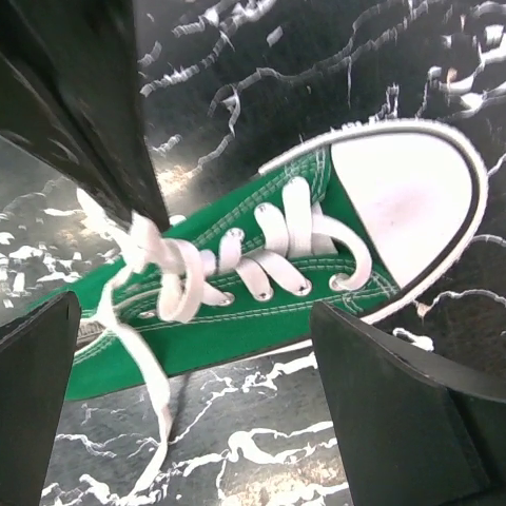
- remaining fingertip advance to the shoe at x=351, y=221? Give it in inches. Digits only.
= 1.8
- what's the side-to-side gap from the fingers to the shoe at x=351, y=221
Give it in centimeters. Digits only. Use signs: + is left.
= -7.0
